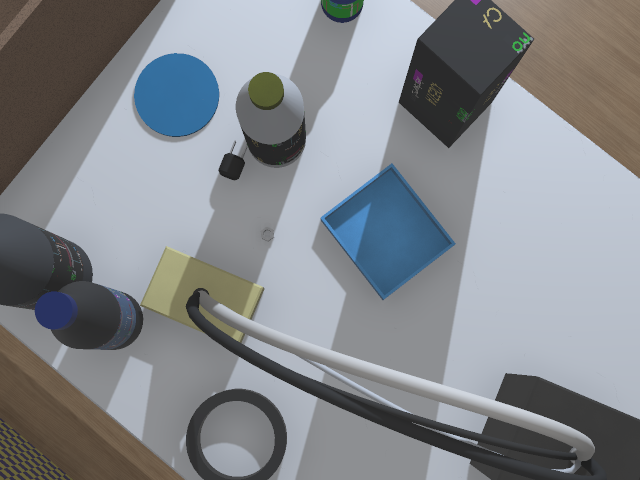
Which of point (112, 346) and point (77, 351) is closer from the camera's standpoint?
point (112, 346)

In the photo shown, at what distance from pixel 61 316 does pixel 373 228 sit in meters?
0.358

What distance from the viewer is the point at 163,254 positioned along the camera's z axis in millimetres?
1005

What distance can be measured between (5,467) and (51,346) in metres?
0.489

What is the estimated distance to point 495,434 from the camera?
94.0 centimetres

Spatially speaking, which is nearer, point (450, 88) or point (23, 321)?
point (450, 88)

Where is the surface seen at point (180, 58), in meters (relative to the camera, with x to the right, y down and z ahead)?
(-0.146, -0.189, 1.053)

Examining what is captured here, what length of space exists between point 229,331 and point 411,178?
24.4cm

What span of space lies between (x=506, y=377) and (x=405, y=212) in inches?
7.65

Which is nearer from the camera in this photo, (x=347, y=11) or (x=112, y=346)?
(x=112, y=346)

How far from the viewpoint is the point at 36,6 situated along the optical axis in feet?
2.744

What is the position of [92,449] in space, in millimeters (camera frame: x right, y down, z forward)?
(-365, 336, 1620)

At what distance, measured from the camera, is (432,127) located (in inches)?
40.44

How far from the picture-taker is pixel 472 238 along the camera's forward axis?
40.74 inches

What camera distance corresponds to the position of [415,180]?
1.042m

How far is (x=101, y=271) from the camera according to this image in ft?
3.387

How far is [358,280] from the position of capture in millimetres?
1030
